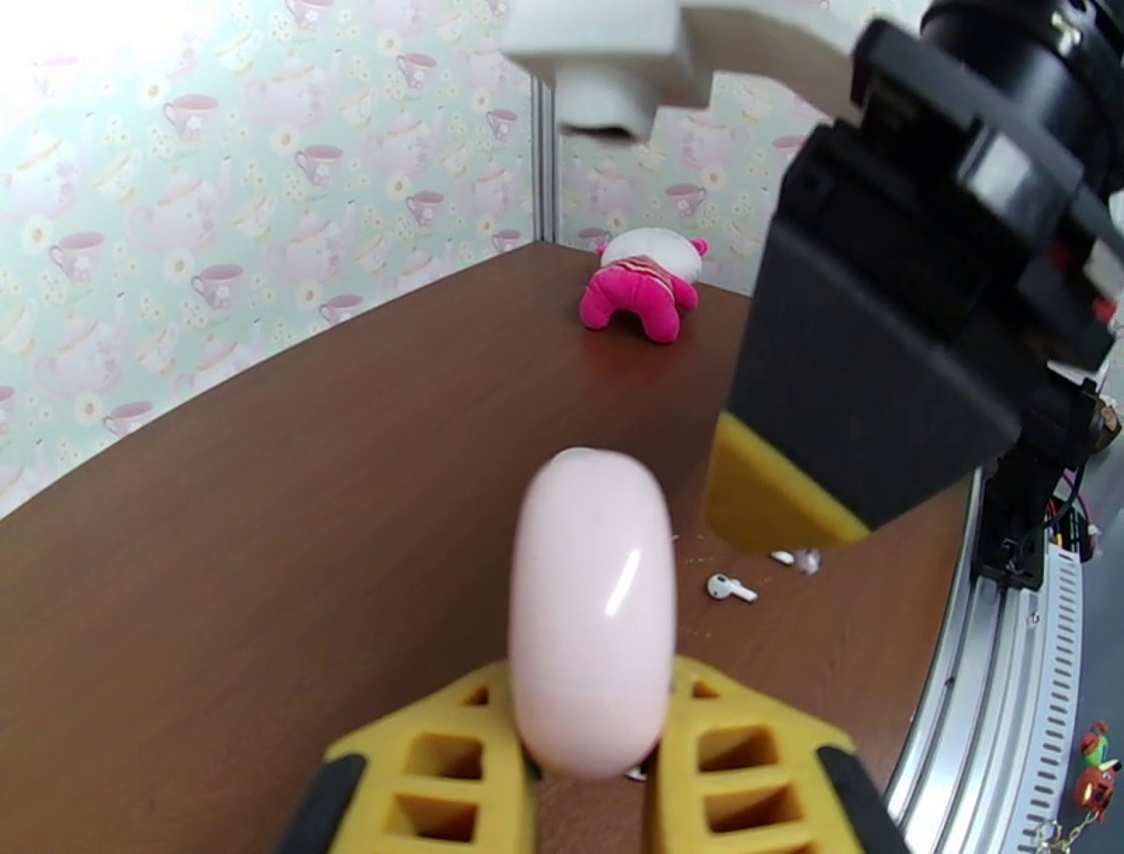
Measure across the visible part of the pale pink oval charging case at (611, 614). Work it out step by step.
Real span: about 2.0 cm
Edges: (508, 610), (676, 617)
Apparent span = sqrt((676 - 508)^2 + (617 - 610)^2) = 168 px
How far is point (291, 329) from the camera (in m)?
0.675
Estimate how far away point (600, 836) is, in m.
0.224
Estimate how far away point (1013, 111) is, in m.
0.061
